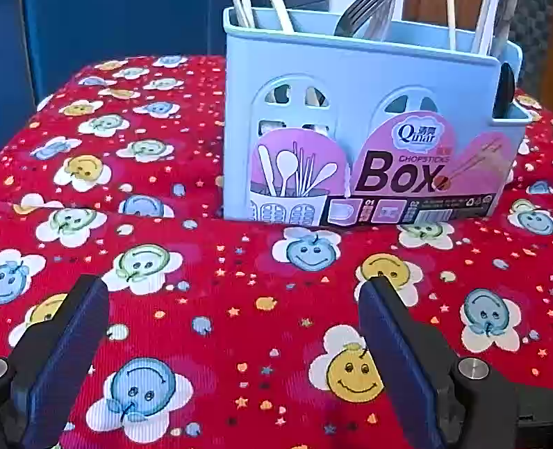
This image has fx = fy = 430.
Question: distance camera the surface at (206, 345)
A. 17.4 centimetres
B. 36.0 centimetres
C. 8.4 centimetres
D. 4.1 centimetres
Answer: A

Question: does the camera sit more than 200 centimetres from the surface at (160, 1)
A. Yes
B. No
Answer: B

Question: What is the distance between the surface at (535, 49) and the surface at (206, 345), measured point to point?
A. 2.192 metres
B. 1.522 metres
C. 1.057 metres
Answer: B

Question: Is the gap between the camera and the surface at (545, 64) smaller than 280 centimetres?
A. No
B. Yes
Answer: B

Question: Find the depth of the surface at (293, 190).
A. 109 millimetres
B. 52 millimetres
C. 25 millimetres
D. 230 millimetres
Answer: D

